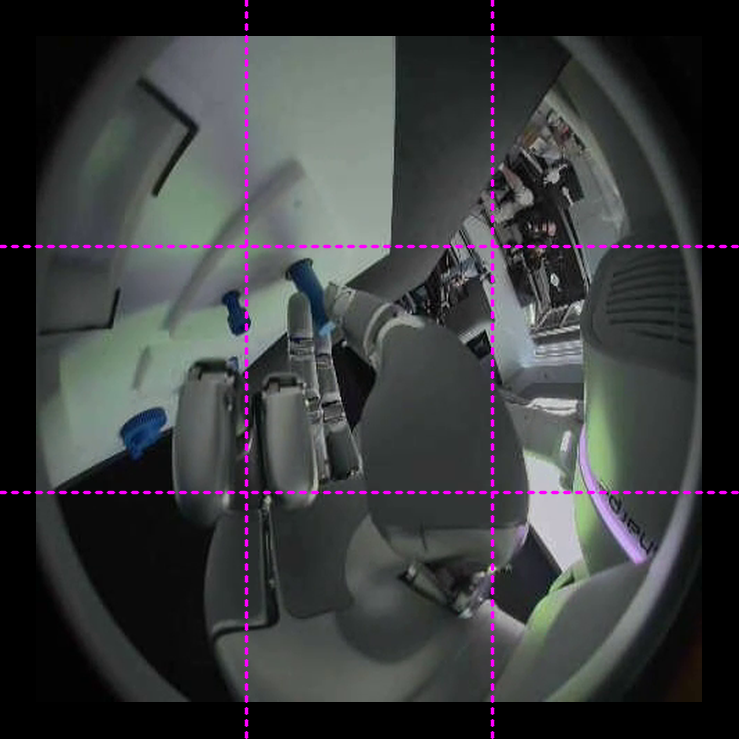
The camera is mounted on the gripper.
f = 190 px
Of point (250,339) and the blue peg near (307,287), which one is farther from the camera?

point (250,339)

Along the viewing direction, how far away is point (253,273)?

approx. 97 millimetres

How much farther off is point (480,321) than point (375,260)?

approx. 1075 millimetres

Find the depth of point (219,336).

approx. 124 millimetres

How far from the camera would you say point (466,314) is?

approx. 1315 millimetres

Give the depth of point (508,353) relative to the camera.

approx. 2410 millimetres

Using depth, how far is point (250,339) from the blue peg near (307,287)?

approx. 99 millimetres

